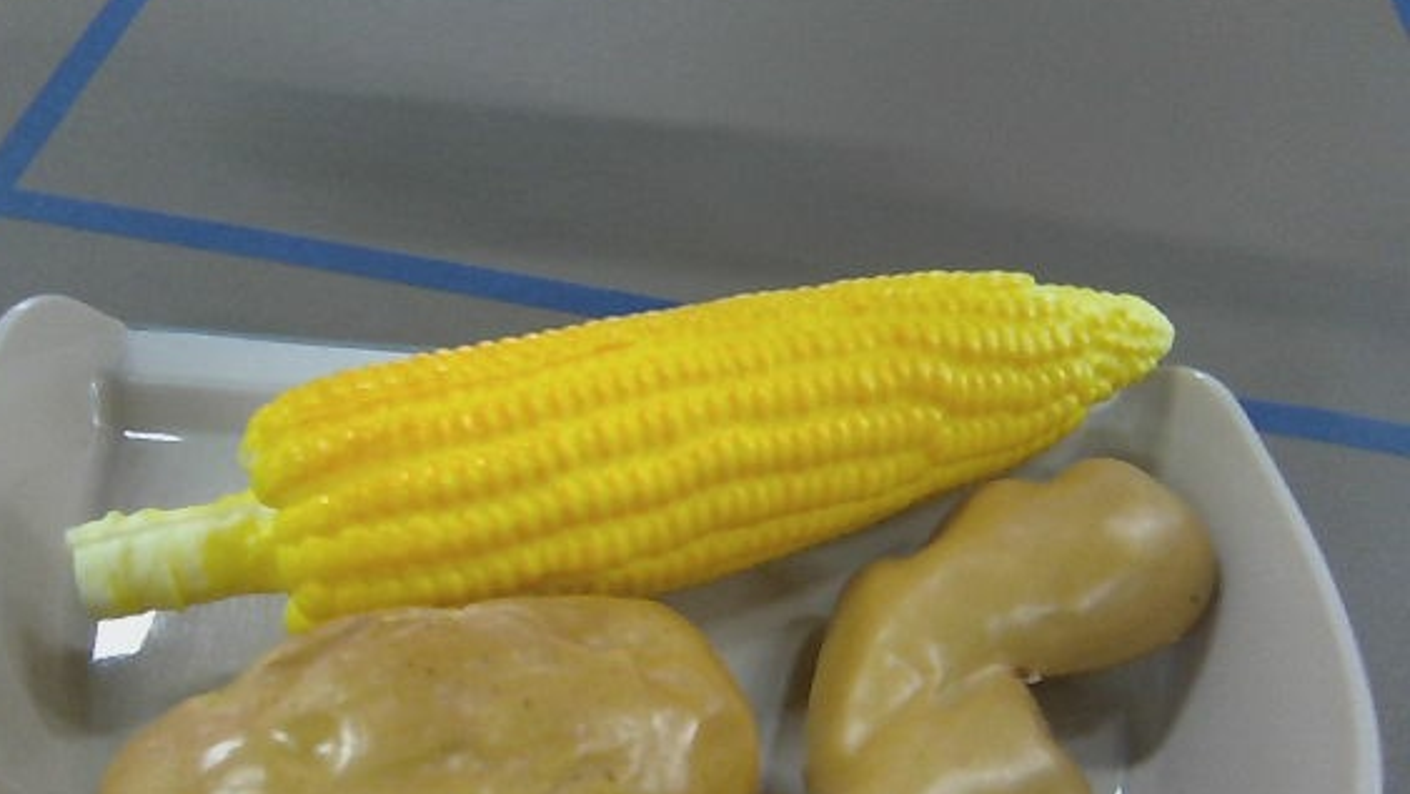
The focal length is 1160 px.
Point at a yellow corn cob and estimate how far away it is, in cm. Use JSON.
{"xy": [662, 449], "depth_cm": 18.5}
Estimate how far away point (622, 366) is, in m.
0.187
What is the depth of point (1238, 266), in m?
0.300
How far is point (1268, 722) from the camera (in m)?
0.189
